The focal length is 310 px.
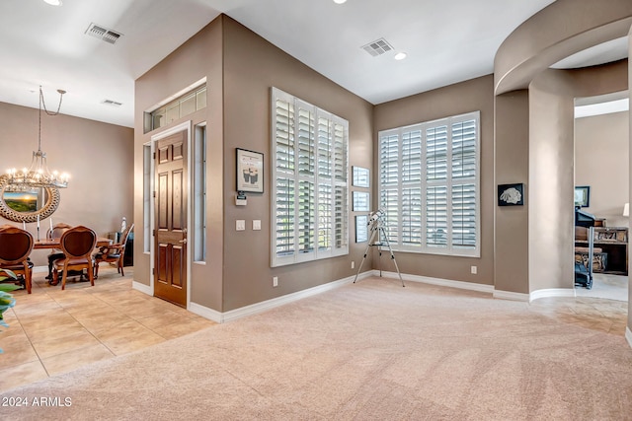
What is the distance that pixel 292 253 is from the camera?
4355 mm

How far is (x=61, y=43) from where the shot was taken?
4.08 metres

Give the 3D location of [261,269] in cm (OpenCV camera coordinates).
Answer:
(-69, 75, 394)

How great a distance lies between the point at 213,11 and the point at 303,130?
1814 mm

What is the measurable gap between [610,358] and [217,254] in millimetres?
3816

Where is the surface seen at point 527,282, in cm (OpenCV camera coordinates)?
(297, 101, 436)

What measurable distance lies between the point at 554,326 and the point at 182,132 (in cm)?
502

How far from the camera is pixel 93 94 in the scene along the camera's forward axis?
19.1 ft

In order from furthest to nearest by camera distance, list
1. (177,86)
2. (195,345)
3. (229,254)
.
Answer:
(177,86)
(229,254)
(195,345)

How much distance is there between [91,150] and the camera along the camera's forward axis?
24.2ft

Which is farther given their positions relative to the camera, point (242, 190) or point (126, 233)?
point (126, 233)

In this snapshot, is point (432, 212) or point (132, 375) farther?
point (432, 212)

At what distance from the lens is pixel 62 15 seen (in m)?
3.52

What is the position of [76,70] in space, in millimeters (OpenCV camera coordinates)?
(-3724, -2181, 4844)

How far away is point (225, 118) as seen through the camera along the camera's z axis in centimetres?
355

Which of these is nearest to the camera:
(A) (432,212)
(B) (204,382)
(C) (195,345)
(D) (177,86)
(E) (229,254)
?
(B) (204,382)

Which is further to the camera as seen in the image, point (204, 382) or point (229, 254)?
point (229, 254)

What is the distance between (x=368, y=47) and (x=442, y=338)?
145 inches

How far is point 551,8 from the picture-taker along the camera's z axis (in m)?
3.30

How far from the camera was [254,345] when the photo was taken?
2.89 m

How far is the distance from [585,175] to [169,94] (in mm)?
8258

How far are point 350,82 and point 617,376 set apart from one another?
4817mm

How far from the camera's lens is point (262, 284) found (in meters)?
3.95
